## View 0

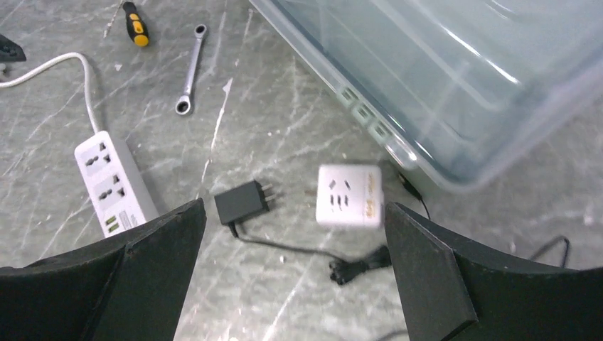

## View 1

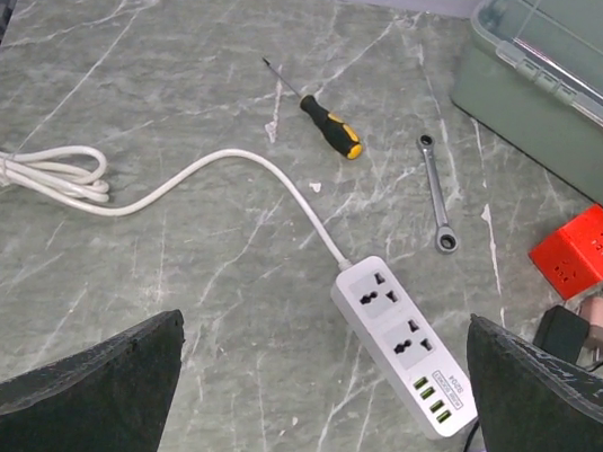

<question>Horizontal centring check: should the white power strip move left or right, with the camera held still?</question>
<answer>left</answer>
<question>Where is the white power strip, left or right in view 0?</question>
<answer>left</answer>
